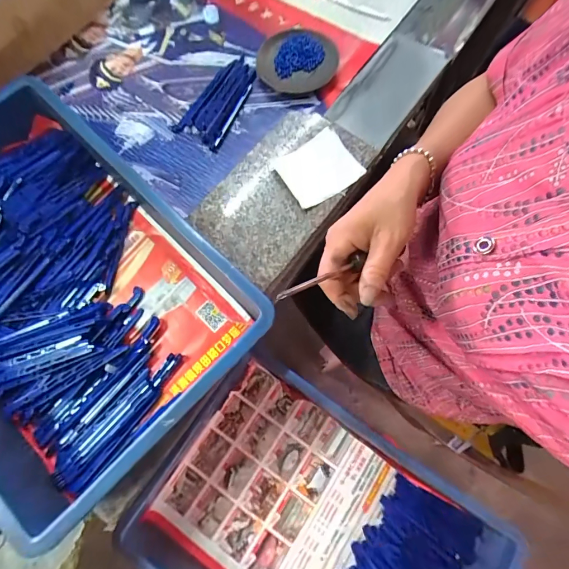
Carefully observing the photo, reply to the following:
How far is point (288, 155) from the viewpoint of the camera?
441mm

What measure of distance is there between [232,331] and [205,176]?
21.6 centimetres

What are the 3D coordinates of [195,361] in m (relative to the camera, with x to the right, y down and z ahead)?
(-0.102, 0.088, 0.396)

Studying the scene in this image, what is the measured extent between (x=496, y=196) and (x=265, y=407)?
1.363ft

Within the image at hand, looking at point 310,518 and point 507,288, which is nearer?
point 507,288

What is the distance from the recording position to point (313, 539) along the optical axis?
0.487m

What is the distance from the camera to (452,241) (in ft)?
0.976

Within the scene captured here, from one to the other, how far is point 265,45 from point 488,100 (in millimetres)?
329

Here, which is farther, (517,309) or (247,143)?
(247,143)

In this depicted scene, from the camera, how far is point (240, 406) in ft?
1.768

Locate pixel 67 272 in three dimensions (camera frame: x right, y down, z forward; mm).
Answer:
(-255, -14, 408)

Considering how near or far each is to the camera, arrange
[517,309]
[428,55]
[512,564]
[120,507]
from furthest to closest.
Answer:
1. [428,55]
2. [512,564]
3. [120,507]
4. [517,309]

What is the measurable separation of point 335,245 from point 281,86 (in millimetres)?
323

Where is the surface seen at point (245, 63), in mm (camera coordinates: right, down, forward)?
(-58, -331, 520)

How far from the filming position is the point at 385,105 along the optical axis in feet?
1.560

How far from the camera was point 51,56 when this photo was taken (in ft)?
1.761

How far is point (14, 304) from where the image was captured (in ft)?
1.303

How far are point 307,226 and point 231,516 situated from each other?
41.7 centimetres

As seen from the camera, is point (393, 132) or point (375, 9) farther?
point (375, 9)

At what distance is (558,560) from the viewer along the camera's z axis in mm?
933

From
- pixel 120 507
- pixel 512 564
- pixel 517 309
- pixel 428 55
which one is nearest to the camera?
pixel 517 309

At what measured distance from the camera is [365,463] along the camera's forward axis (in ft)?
1.693

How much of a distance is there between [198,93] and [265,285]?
0.327 meters
